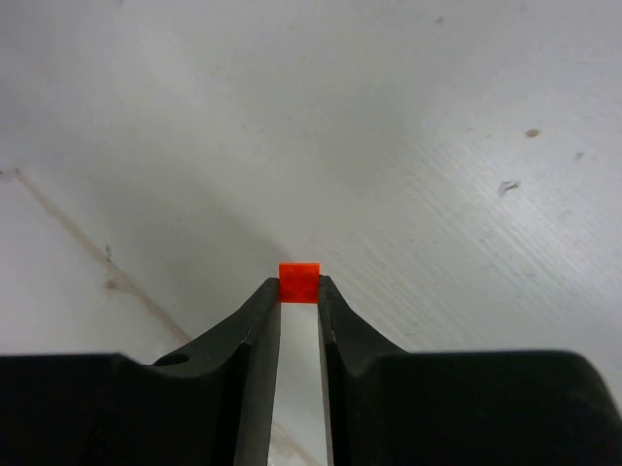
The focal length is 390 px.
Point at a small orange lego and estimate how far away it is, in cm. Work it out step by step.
Pixel: (298, 279)
Edge pixels: (299, 263), (299, 302)
Apparent size = 302 − 263 = 39 px
Actual size ≈ 1.5 cm
Depth = focal length × actual size / apparent size = 390 × 1.5 / 39 = 15.0 cm
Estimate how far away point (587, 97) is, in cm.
18.2
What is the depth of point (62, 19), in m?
0.206
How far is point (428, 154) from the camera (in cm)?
19.2
